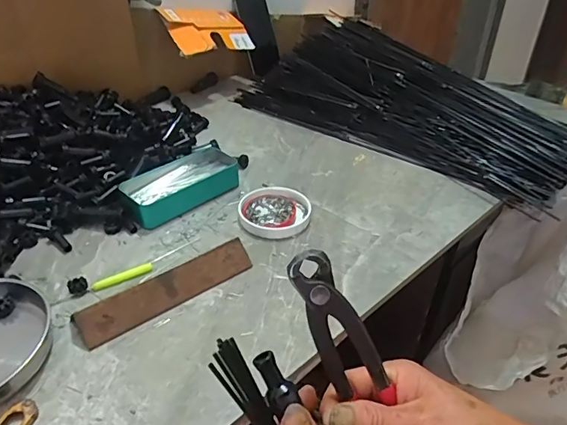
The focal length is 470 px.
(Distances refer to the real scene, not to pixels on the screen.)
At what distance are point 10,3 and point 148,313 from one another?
542mm

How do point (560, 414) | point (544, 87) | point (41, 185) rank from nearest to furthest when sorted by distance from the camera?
1. point (41, 185)
2. point (560, 414)
3. point (544, 87)

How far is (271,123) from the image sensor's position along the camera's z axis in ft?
2.745

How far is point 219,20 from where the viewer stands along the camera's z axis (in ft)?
3.027

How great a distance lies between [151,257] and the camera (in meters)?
0.532

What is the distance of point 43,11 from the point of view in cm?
71.8

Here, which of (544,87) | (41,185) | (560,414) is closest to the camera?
(41,185)

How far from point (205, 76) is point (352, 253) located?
63.0 cm

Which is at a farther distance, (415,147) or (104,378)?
(415,147)

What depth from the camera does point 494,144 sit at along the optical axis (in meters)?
0.702

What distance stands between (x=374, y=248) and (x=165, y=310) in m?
0.246

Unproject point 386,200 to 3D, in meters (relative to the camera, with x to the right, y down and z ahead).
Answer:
(0.138, -0.017, 0.630)

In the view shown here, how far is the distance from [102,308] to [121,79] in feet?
1.908

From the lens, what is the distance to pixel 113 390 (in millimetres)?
394

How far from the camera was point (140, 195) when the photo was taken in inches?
23.31

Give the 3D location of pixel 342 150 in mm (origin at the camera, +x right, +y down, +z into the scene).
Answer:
(96, -102, 756)

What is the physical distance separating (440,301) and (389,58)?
0.478 m

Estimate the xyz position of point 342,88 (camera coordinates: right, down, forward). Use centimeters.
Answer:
(10.6, -22.2, 83.6)

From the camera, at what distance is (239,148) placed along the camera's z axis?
2.468 feet

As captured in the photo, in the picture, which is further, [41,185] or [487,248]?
[487,248]

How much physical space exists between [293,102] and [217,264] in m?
0.456

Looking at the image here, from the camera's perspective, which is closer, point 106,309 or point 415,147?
point 106,309

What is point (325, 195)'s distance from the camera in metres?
0.640
